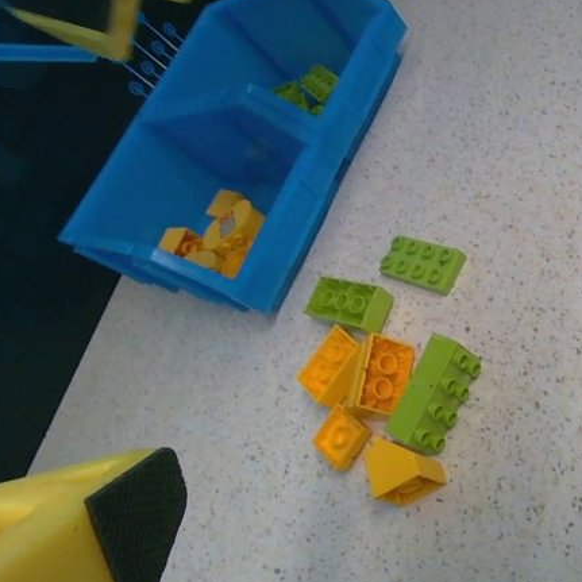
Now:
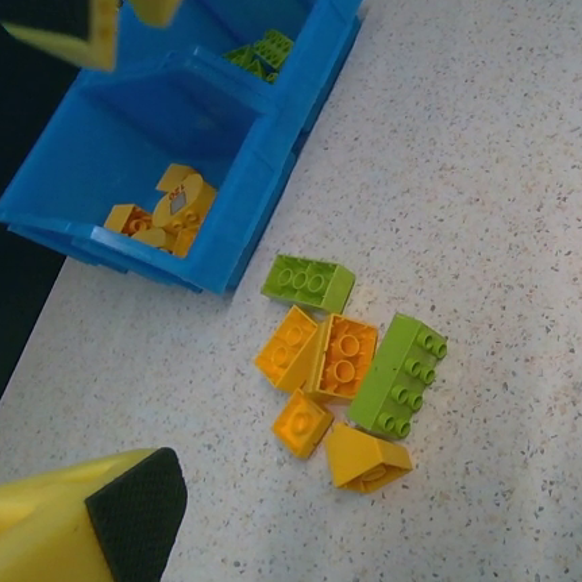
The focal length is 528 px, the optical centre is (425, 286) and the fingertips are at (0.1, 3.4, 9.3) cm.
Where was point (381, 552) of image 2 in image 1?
[415, 563]
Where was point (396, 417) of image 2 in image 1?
[432, 433]
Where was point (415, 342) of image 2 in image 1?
[450, 361]
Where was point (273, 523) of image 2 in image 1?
[312, 532]
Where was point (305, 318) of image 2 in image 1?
[346, 336]
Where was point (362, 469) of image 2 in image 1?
[399, 481]
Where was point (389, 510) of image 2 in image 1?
[423, 522]
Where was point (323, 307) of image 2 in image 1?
[363, 327]
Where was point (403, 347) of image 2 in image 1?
[439, 366]
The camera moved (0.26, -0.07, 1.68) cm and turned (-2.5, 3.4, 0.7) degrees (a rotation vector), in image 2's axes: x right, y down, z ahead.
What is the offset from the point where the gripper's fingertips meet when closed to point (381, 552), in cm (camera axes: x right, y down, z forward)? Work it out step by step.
Same point in image 1: (415, 563)
Lens distortion: small
Without the rotation = (415, 563) rotated by (2.5, -3.4, -0.7) degrees = (387, 535)
Parallax in y = 535 - 552 = -17 px
Pixels from centre = 535 - 286 = 249 px
Depth = (focal length * move down - pixels from centre * move ahead) / parallax = (528 * (-0.07) - 249 * 1.68) / (-17) = (-36.96 - 418.32) / (-17) = -455.28 / (-17) = 26.8 cm
Right of the camera = (x - centre x) * depth / focal length = (381 - 425) * 26.8 / 528 = -2.2 cm
Down from the camera = (y - centre y) * depth / focal length = (552 - 286) * 26.8 / 528 = 13.5 cm
From the fingertips = (right, down, depth) - fingertips = (-2.2, 13.5, 26.8) - (0.1, 3.4, 9.3) = (-2.3, 10.1, 17.5) cm
Is that point where the fingertips would close? no
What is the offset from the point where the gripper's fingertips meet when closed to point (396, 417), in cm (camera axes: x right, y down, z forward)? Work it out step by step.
Same point in image 1: (432, 433)
Lens distortion: small
Without the rotation = (432, 433) rotated by (2.5, -3.4, -0.7) degrees = (402, 409)
Parallax in y = 409 - 417 = -8 px, too small to triangulate
Depth by eye ~ 28.7 cm
Right of the camera = (x - centre x) * depth / focal length = (396 - 425) * 28.7 / 528 = -1.6 cm
Down from the camera = (y - centre y) * depth / focal length = (417 - 286) * 28.7 / 528 = 7.1 cm
From the fingertips = (right, down, depth) - fingertips = (-1.6, 7.1, 28.7) - (0.1, 3.4, 9.3) = (-1.7, 3.7, 19.4) cm
Is that point where the fingertips would close? no
